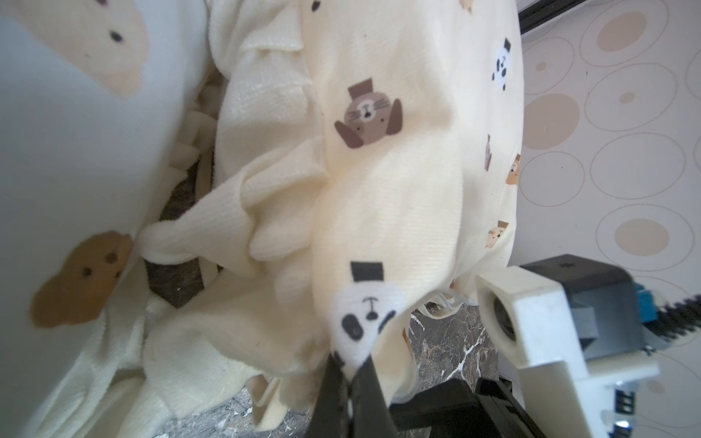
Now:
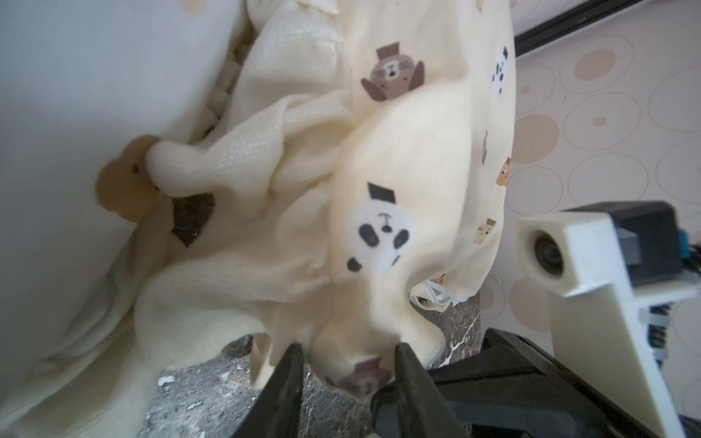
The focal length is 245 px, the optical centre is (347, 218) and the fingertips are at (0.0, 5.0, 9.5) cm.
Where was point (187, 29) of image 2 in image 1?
[119, 115]
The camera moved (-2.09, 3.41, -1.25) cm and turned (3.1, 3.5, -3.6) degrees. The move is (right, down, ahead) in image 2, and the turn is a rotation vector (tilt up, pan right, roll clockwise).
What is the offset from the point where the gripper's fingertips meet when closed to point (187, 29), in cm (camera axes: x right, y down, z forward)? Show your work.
Same point in image 1: (119, 115)
Lens distortion: small
With the camera's turn undone = (119, 115) rotated by (-3.1, -3.5, 3.6) degrees = (102, 110)
Disparity in x = 102 - 187 = -85 px
Pixels from centre = 102 - 347 = -245 px
Depth = (focal length · move right - pixels from centre · move ahead) / disparity = (245 · (-2.09) - (-245) · (-1.25)) / (-85) = (-512.05 - 306.25) / (-85) = -818.3 / (-85) = 9.6 cm
Right of the camera ≈ -6.3 cm
Down from the camera ≈ -7.0 cm
From the fingertips = (right, down, depth) - fingertips = (-6.3, -7.0, 9.6) - (0.0, 5.0, 9.5) = (-6.3, -12.0, 0.1) cm
Between the fingers? no
